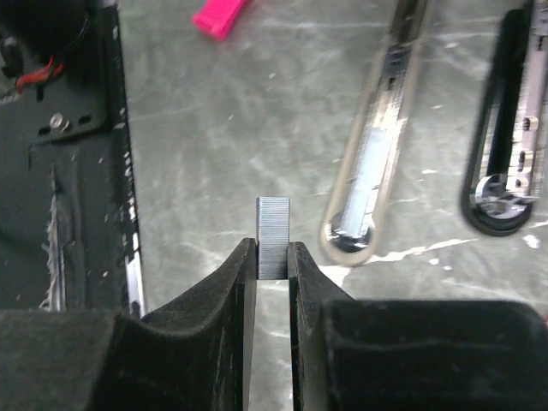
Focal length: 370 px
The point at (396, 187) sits 245 millimeters from the camera.
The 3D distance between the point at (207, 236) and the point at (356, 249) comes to 103 millimeters.
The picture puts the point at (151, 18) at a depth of 313 millimeters.
